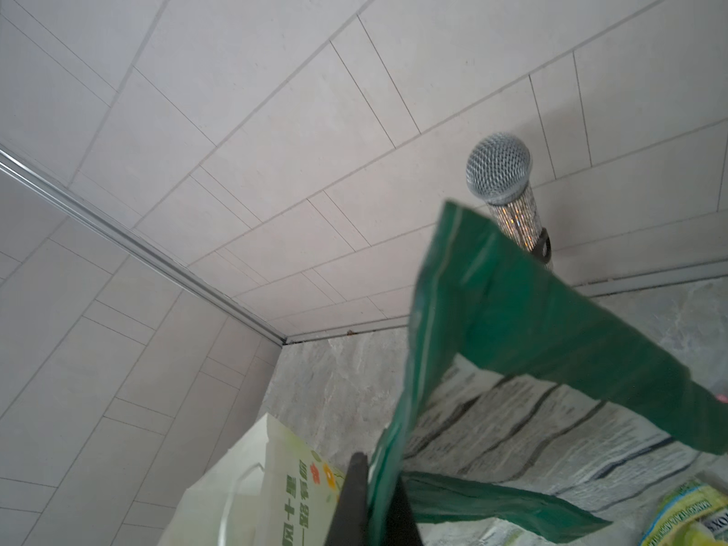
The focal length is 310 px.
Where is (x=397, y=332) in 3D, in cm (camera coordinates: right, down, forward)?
(7.4, 12.5, 66.1)

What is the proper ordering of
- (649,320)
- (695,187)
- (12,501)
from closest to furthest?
(695,187) < (649,320) < (12,501)

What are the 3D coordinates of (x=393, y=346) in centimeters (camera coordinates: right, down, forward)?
(6.3, 15.0, 64.5)

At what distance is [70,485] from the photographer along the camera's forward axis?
57.5 centimetres

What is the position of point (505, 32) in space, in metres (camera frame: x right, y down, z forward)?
(0.129, -0.203, 0.289)

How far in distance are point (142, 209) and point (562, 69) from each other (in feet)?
2.362

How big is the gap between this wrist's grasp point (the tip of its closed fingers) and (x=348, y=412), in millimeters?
573

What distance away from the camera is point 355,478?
0.073 metres

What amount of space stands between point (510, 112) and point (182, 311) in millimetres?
800

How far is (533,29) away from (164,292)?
83.6 centimetres

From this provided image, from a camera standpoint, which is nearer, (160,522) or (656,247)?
(656,247)

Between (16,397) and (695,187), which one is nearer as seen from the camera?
(695,187)

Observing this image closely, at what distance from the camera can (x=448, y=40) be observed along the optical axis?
0.995 ft

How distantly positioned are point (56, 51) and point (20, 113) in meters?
0.185

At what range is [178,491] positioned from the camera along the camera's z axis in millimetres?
697

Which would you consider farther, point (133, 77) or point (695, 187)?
point (133, 77)

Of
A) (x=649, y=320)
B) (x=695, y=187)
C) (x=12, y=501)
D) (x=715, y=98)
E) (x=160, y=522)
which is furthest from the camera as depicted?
(x=160, y=522)

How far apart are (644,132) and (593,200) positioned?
83 millimetres

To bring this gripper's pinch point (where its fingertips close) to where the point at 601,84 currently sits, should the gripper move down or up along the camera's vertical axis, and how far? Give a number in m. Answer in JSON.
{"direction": "up", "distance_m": 0.223}

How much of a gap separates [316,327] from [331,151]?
528 millimetres

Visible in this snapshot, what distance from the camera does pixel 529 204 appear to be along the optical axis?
274mm

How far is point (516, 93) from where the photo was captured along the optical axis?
0.321 metres

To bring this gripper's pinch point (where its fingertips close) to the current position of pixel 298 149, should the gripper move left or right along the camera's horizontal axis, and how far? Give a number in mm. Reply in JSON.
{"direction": "left", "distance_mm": 92}

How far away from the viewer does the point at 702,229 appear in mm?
375

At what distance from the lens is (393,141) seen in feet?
1.288

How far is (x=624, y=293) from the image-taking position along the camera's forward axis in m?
0.433

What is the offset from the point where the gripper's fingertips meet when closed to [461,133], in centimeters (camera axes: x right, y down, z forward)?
(11.3, -20.7, 27.4)
